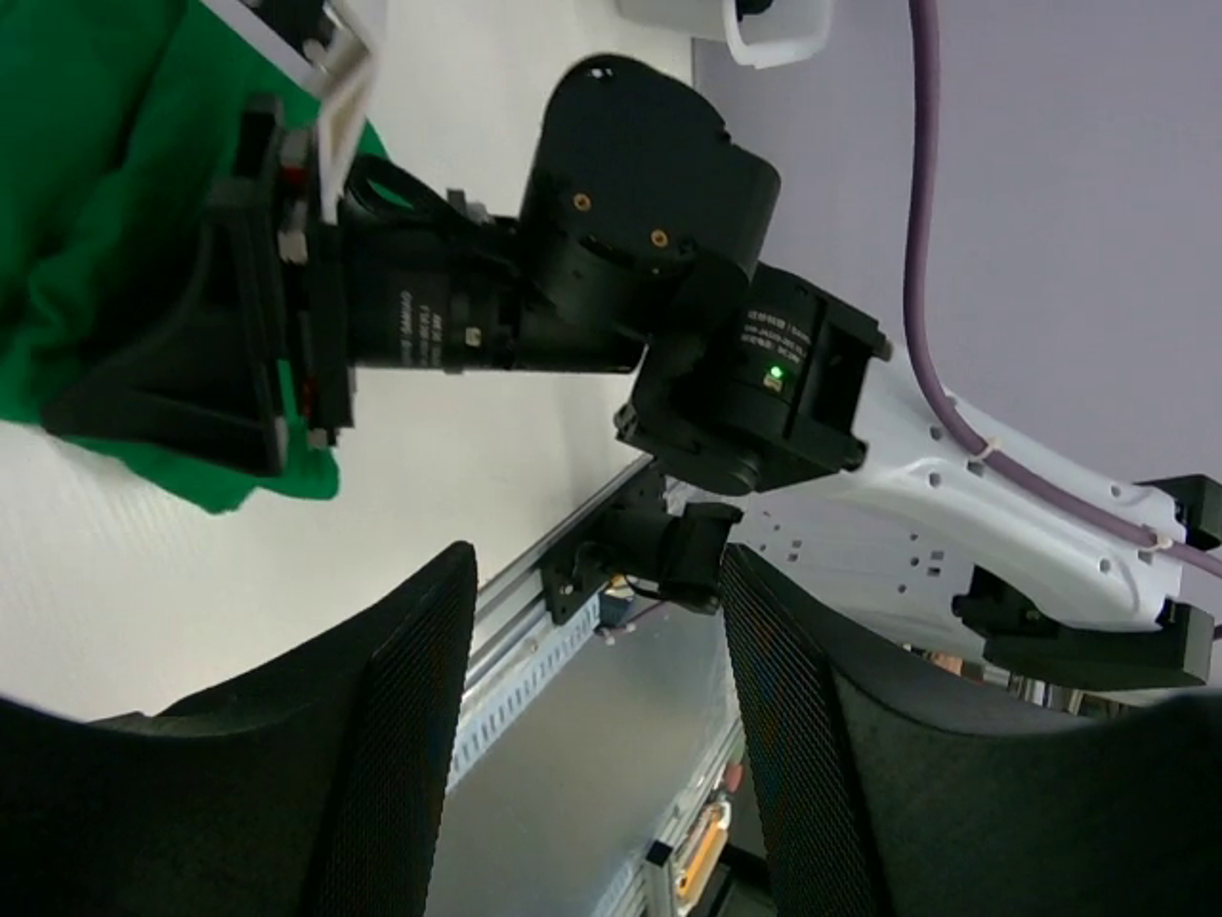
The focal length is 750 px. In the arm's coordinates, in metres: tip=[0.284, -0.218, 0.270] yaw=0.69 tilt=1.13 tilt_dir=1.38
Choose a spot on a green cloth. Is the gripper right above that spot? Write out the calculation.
Green cloth: at (125, 94)
Where the gripper would land: (77, 431)
Offset right in the picture ≈ 0.046 m
Offset up in the picture ≈ 0.116 m
Picture right, in the arm's axes = (cos(yaw), sin(yaw)) = (cos(0.69), sin(0.69)) = (0.771, 0.637)
Picture up, in the arm's axes = (-sin(yaw), cos(yaw)) = (-0.637, 0.771)
Move = offset right * picture right + offset up * picture up = 0.046 * (0.771, 0.637) + 0.116 * (-0.637, 0.771) = (-0.038, 0.119) m
Target = tip + move = (0.284, -0.218) + (-0.038, 0.119) = (0.246, -0.099) m
Length of the move = sqrt((-0.038)^2 + 0.119^2) = 0.125 m
Lined up (within 0.02 m)? 0.125 >= 0.02, so no
